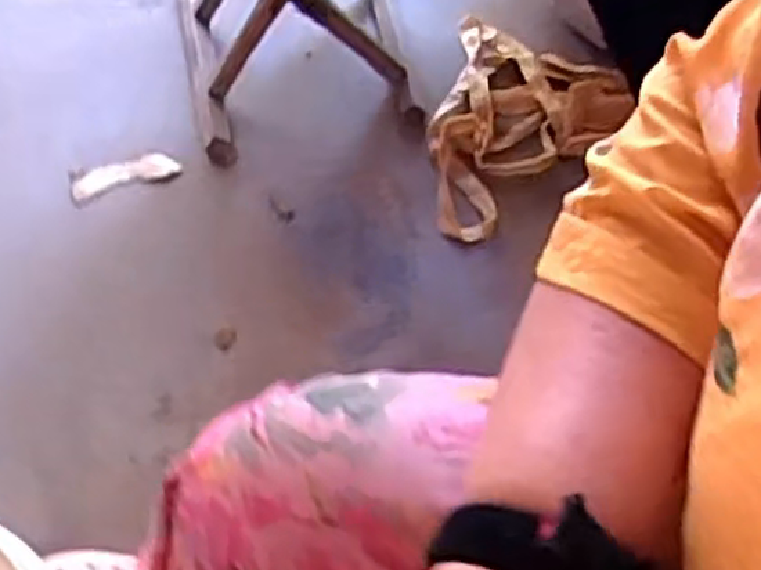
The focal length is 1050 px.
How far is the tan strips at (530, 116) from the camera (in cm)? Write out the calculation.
Opposite edges: (547, 52), (475, 244)
Actual size ≈ 23.3 cm
Apparent size = √((547 - 475)² + (244 - 52)²) = 205 px
Depth = focal length × actual size / apparent size = 1050 × 23.3 / 205 = 119.3 cm
